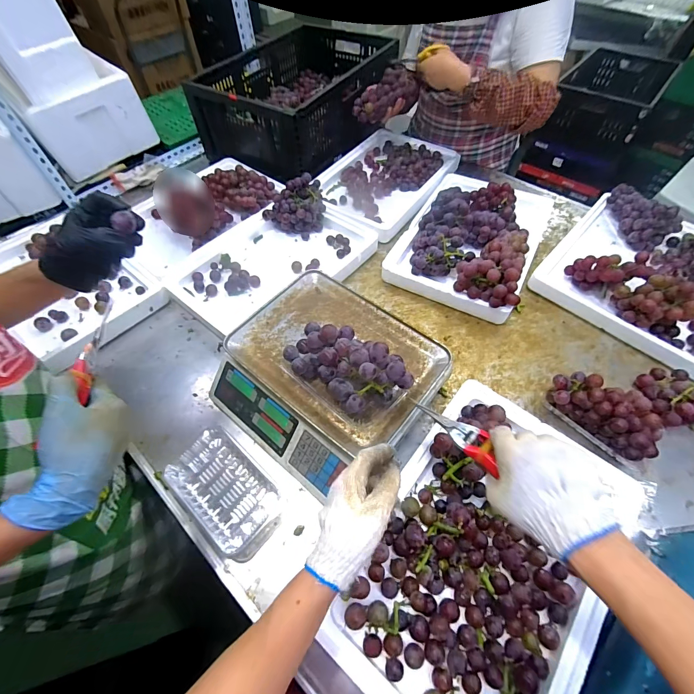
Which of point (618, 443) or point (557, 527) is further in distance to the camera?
point (618, 443)

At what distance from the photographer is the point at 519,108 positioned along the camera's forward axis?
84.4 centimetres

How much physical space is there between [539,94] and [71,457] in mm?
1135

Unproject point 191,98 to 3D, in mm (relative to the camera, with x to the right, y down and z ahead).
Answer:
(-472, -757, 1030)

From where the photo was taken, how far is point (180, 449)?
1.994 ft

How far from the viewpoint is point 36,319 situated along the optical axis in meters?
0.731

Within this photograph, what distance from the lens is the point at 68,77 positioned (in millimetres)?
966

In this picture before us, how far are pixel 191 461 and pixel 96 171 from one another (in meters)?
1.058

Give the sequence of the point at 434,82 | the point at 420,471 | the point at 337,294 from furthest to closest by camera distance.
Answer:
the point at 434,82 > the point at 337,294 > the point at 420,471

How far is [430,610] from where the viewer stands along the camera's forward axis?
0.446 meters

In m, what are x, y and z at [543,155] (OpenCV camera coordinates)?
(1.036, -1.011, 1.787)

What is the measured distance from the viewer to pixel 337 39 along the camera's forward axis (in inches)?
49.64

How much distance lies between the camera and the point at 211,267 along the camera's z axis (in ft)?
2.682

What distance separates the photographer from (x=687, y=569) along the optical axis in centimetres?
41.6

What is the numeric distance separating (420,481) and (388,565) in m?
0.128

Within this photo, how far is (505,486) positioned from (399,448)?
28.6cm

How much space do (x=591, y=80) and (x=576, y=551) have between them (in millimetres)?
2620

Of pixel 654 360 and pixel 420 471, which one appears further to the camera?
pixel 654 360

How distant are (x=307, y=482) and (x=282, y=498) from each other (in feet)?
0.152

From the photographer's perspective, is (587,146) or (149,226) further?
(587,146)

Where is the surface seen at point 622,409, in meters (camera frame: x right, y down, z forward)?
(0.459, 0.103, 0.563)

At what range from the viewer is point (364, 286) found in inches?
32.39

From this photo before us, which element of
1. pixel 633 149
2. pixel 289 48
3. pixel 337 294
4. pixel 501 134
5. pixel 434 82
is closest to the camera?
pixel 337 294
